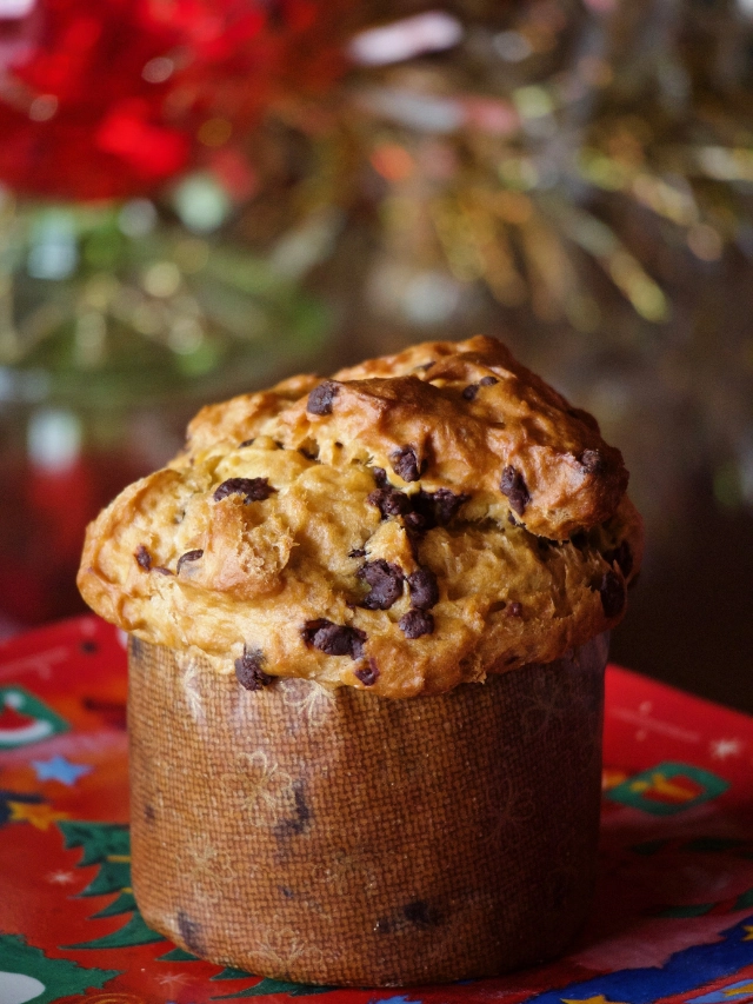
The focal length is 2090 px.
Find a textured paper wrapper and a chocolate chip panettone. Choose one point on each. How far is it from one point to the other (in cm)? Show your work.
Textured paper wrapper: pixel (366, 819), depth ≈ 31.4 cm
Chocolate chip panettone: pixel (371, 666), depth ≈ 30.5 cm
Difference in the image plane ≈ 2.4 cm
Depth difference = 31.4 - 30.5 = 0.9 cm
Distance = sqrt(difference in the image plane^2 + depth difference^2) = sqrt(2.4^2 + 0.9^2) = 2.6 cm
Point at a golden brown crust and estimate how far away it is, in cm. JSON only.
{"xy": [375, 526], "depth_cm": 31.3}
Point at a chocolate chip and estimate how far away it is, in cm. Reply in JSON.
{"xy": [334, 638], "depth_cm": 30.4}
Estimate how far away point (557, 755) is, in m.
0.33
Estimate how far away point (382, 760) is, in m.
0.31
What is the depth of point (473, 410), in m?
0.32
